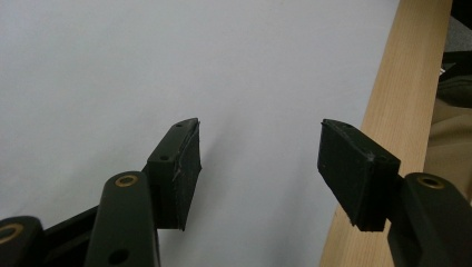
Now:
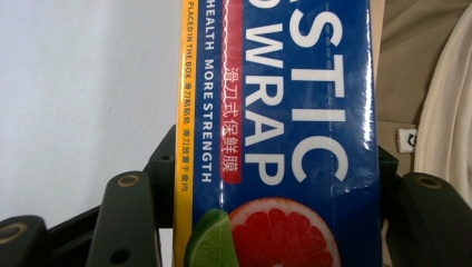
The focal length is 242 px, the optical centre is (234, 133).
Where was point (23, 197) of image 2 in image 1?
[52, 175]
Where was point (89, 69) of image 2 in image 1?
[172, 71]
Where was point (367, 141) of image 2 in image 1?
moved
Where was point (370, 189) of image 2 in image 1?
moved
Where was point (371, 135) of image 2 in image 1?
moved
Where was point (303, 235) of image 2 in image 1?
out of view
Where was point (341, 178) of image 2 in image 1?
out of view
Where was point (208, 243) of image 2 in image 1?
out of view
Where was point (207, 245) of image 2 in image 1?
out of view
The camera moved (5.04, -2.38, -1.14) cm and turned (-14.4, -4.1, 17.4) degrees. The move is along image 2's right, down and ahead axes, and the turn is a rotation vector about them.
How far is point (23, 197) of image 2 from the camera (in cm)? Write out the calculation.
Match in image 1: (52, 175)
Lens distortion: small
Without the rotation = (52, 175) rotated by (14.4, 4.1, -17.4) degrees = (94, 160)
Parallax in x = 94 - 23 = 71 px
Pixels from centre = 94 - 234 = -140 px
Depth = (focal length * move right - pixels from centre * move ahead) / parallax = (242 * 5.04 - (-140) * (-1.14)) / 71 = (1219.68 - 159.6) / 71 = 1060.08 / 71 = 14.9 cm
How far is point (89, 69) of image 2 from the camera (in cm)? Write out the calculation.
Match in image 1: (172, 71)
Lens distortion: small
Without the rotation = (172, 71) rotated by (14.4, 4.1, -17.4) degrees = (159, 25)
Parallax in x = 159 - 89 = 70 px
Pixels from centre = 159 - 234 = -75 px
Depth = (focal length * move right - pixels from centre * move ahead) / parallax = (242 * 5.04 - (-75) * (-1.14)) / 70 = (1219.68 - 85.5) / 70 = 1134.18 / 70 = 16.2 cm
